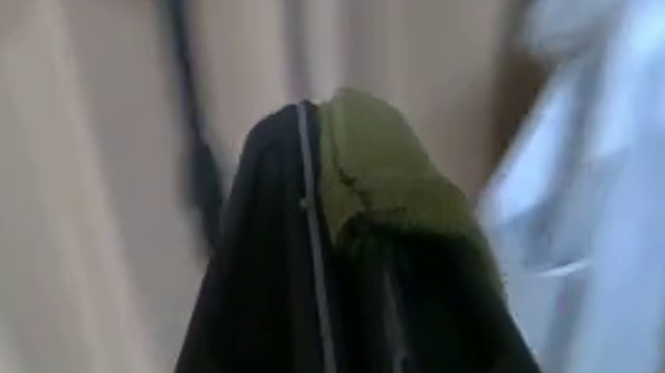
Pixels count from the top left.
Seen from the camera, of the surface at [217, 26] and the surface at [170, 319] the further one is the surface at [170, 319].
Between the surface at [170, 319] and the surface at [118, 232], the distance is 7.0 in.
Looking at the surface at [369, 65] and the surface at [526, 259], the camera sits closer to the surface at [526, 259].
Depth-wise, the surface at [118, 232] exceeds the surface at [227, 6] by 5.2 in.
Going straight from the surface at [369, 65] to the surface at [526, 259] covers 18.4 in.
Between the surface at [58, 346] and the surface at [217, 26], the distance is 19.4 in.
